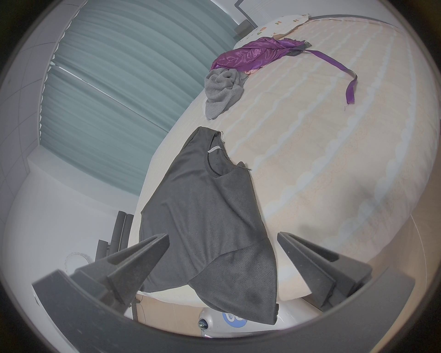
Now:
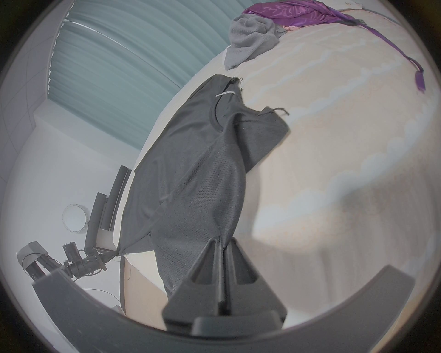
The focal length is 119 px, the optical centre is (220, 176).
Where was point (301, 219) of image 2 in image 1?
[269, 217]
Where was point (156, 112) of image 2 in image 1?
[146, 156]
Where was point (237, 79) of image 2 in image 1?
[219, 133]
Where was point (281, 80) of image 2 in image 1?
[248, 134]
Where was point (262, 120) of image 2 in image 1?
[240, 169]
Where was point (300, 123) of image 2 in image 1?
[261, 166]
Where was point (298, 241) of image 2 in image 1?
[271, 228]
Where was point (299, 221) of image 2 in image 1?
[269, 218]
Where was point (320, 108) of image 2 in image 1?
[271, 154]
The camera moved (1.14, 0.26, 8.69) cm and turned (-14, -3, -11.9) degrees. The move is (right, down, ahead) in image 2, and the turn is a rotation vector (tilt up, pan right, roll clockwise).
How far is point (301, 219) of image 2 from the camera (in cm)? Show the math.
Same point in image 1: (269, 217)
Lens distortion: too large to triangulate
Depth by eye ≈ 6.6 cm
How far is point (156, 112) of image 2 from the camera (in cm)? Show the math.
Same point in image 1: (146, 156)
Lens distortion: too large to triangulate
Depth by eye ≈ 156.0 cm
